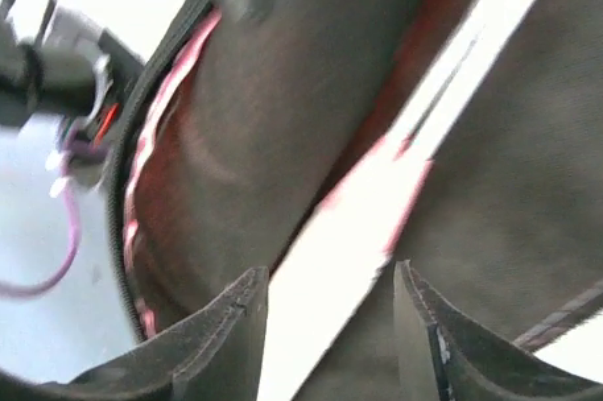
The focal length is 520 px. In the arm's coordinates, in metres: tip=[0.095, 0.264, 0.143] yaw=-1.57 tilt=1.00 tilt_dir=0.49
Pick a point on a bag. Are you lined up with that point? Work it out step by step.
Bag: pixel (597, 161)
Spot straight below the gripper: (491, 246)
Error right in the picture: about 0.046 m
Error up in the picture: about 0.040 m
Picture right, in the arm's axes = (cos(yaw), sin(yaw)) = (cos(-1.57), sin(-1.57)) = (0.001, -1.000)
Picture up, in the arm's axes = (-sin(yaw), cos(yaw)) = (1.000, 0.001)
Move = error right * picture right + error up * picture up = 0.046 * (0.001, -1.000) + 0.040 * (1.000, 0.001) = (0.040, -0.046) m
Target = tip + move = (0.095, 0.264) + (0.040, -0.046) = (0.135, 0.218) m
Length of the move = sqrt(0.040^2 + (-0.046)^2) = 0.061 m
Lined up (within 0.02 m)? 0.061 >= 0.02, so no
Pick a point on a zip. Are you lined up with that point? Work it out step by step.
Zip: pixel (195, 7)
Spot straight below the gripper: (491, 246)
Error right in the picture: about -0.011 m
Error up in the picture: about 0.068 m
Picture right, in the arm's axes = (cos(yaw), sin(yaw)) = (cos(-1.57), sin(-1.57)) = (0.001, -1.000)
Picture up, in the arm's axes = (-sin(yaw), cos(yaw)) = (1.000, 0.001)
Move = error right * picture right + error up * picture up = -0.011 * (0.001, -1.000) + 0.068 * (1.000, 0.001) = (0.068, 0.011) m
Target = tip + move = (0.095, 0.264) + (0.068, 0.011) = (0.163, 0.275) m
Length of the move = sqrt(0.068^2 + 0.011^2) = 0.069 m
Lined up (within 0.02 m)? 0.069 >= 0.02, so no
